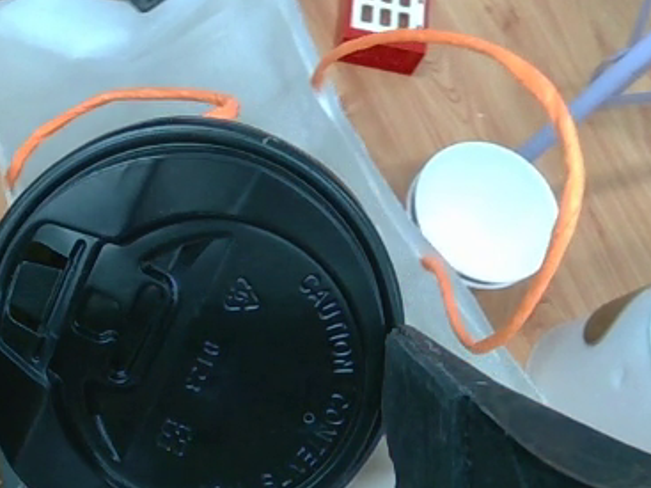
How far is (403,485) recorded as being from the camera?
0.432ft

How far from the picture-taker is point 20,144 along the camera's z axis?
25.5 cm

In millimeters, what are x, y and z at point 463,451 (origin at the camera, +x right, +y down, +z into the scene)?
(17, 27, 101)

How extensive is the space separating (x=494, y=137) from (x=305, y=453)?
0.50 meters

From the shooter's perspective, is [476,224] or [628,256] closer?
[476,224]

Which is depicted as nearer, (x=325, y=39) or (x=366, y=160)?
(x=366, y=160)

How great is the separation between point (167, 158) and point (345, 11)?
47.3 centimetres

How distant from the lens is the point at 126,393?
14.1 cm

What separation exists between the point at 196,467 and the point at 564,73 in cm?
58.1

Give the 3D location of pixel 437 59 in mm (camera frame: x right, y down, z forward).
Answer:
(86, -146, 621)

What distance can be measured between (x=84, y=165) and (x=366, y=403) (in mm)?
70

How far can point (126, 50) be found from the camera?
266mm

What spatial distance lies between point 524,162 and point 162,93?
0.28 m

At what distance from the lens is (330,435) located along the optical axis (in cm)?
14.7

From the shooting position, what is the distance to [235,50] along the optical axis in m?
0.29

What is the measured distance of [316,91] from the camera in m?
0.27

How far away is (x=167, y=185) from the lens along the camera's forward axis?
0.455 ft

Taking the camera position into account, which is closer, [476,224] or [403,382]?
[403,382]

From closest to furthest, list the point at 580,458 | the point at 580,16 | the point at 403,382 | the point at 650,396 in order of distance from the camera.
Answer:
the point at 580,458
the point at 403,382
the point at 650,396
the point at 580,16

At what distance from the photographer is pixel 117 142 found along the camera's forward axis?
0.14 metres

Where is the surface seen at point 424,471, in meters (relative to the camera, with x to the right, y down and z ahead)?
(0.014, 0.034, 0.118)

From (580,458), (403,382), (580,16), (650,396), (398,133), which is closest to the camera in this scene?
(580,458)

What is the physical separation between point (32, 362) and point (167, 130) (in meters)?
0.05
